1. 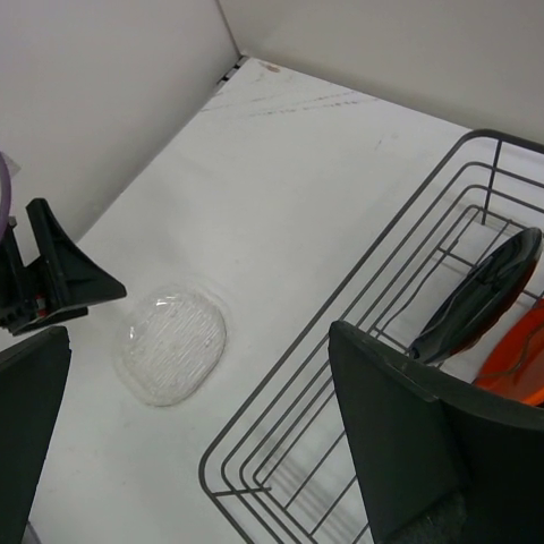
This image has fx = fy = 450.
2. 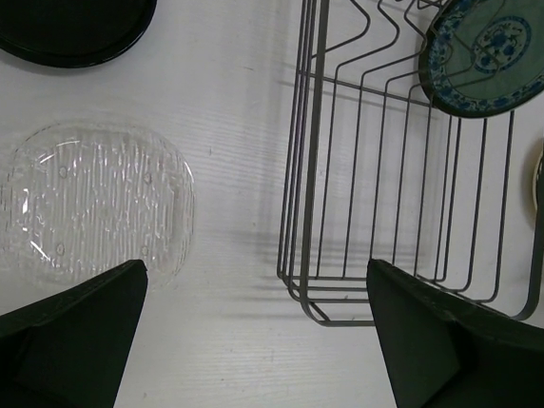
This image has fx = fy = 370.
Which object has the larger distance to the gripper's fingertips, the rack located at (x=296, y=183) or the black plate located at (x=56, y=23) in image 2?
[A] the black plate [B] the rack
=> A
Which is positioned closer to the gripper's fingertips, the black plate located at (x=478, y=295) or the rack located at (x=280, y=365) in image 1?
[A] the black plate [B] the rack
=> A
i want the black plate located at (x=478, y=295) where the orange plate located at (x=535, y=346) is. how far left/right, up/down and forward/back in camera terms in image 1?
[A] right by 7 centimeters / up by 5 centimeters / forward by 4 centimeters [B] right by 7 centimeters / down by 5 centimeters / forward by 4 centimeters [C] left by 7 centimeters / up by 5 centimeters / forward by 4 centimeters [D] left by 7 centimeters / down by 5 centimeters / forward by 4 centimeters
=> B
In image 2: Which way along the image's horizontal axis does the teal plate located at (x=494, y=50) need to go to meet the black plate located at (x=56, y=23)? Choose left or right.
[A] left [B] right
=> A
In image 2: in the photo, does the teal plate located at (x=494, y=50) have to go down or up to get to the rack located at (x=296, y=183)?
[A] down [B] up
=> A
